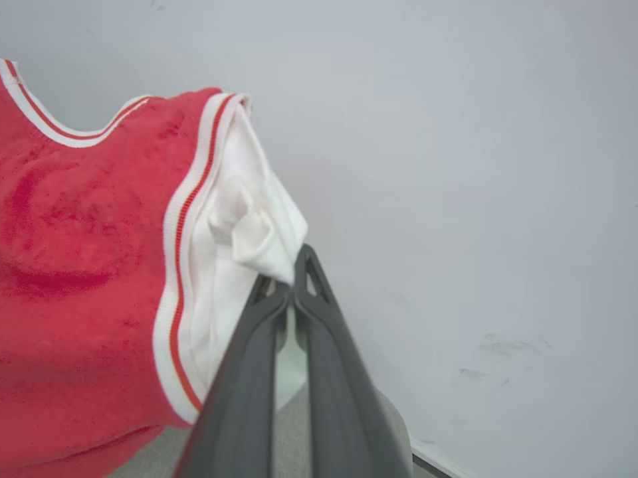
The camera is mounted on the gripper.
Please tell me whether the point at (518, 78) or the point at (323, 87) is farther from the camera.
Answer:
point at (323, 87)
Please tell me whether the point at (285, 72) or the point at (583, 22) is farther from the camera.
Answer:
point at (285, 72)
How far is the point at (391, 55) from where the picture was taken (mm)? Digits only.
Answer:
312
What distance is there between the point at (518, 78) and the point at (391, 55) (mm)? Digits only.
Answer:
111
